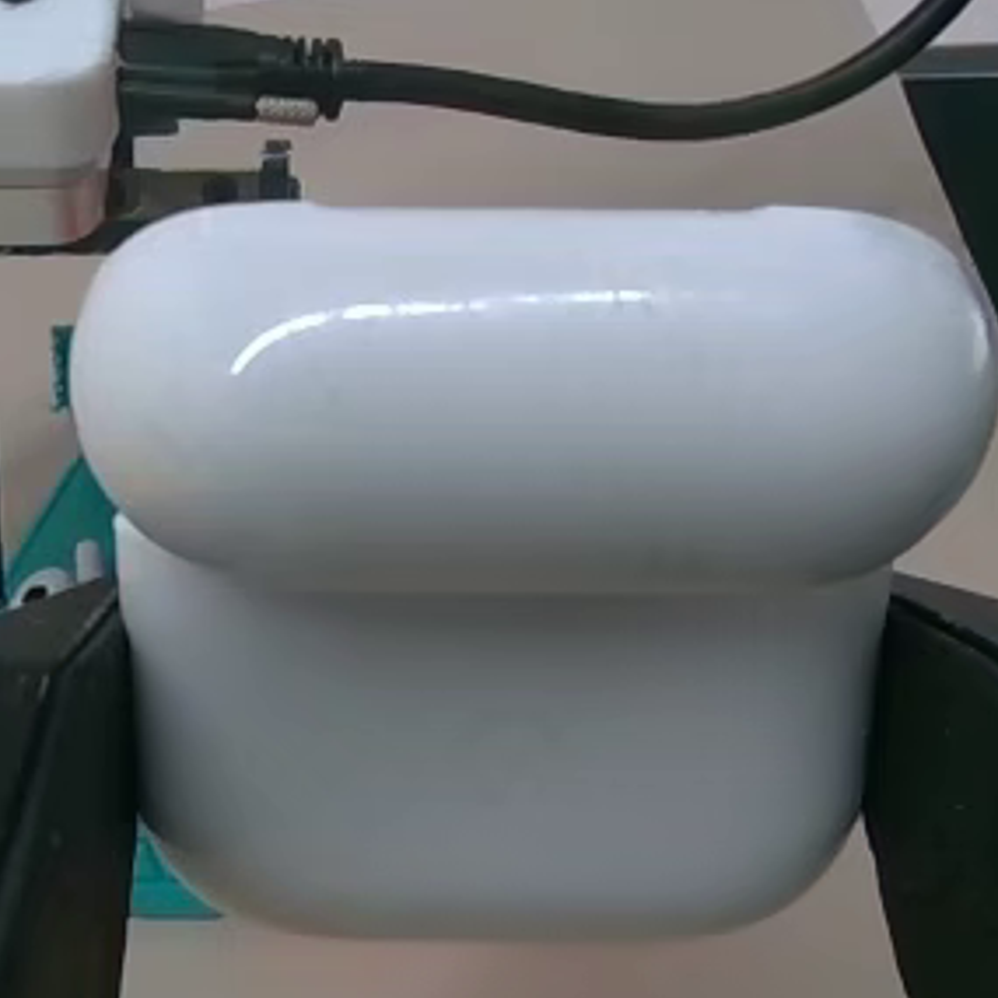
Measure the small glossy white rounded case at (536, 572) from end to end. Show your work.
True size ≈ 4.8 cm
Edges: (121, 567), (888, 577)
Size in pixels = √((888 - 121)² + (577 - 567)²) = 767 px
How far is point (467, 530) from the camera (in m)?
0.074
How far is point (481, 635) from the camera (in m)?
0.084
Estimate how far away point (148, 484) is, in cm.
7.3
